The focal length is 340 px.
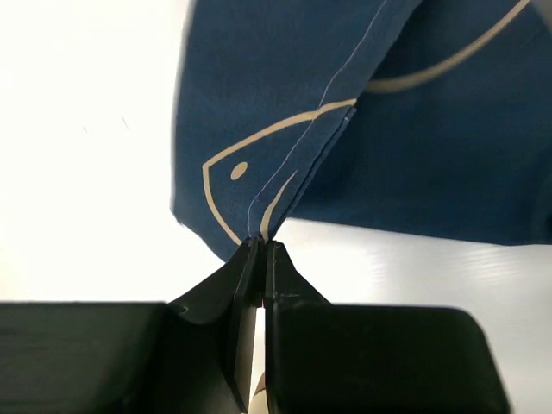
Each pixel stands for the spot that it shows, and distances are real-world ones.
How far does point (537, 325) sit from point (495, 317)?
33 mm

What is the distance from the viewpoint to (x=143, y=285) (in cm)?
36.1

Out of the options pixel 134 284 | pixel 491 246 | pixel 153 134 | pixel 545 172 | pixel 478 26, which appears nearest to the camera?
pixel 478 26

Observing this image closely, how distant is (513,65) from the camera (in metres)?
0.230

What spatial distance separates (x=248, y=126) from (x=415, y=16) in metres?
0.141

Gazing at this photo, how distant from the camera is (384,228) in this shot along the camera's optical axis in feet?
0.941

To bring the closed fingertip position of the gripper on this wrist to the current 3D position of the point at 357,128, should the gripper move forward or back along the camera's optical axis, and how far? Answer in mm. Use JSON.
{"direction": "forward", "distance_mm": 115}

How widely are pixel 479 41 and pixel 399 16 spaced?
5.9 centimetres

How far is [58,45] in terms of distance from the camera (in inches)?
12.33

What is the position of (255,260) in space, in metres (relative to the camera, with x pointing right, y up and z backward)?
(-0.007, -0.018, -0.120)

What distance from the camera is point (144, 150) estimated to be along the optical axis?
32.1cm

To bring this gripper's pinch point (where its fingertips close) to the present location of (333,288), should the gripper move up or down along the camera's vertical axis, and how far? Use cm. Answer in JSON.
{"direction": "down", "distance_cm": 5.6}

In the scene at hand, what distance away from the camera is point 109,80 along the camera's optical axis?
1.020ft

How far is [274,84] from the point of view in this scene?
0.261 m

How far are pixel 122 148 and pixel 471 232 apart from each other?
0.321 metres

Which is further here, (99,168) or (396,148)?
(99,168)

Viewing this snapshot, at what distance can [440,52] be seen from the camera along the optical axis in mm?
236

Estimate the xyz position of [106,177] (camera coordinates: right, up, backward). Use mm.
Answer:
(-170, 33, -337)

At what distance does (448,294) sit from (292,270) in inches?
9.55

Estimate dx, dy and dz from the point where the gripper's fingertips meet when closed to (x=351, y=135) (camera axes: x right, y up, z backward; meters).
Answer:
(0.065, 0.075, -0.117)

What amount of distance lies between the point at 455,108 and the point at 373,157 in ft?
0.220

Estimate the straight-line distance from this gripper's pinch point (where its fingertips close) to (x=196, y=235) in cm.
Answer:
19.6

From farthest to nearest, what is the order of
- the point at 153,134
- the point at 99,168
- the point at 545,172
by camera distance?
the point at 99,168, the point at 153,134, the point at 545,172

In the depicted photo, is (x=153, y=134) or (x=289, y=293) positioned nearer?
(x=289, y=293)

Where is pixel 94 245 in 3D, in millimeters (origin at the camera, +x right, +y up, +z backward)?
(-195, -38, -362)

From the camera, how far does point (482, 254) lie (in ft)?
0.914

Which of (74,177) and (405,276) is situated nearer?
(405,276)
